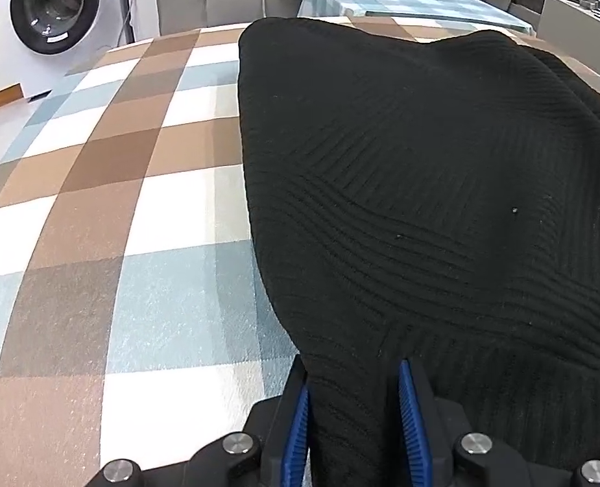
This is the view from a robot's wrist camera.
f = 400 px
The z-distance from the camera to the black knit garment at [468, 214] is 6.9 in.
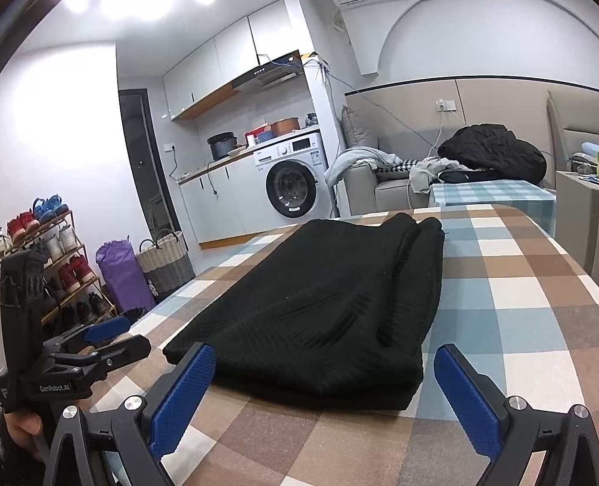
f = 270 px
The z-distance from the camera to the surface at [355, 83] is 91.0 in.
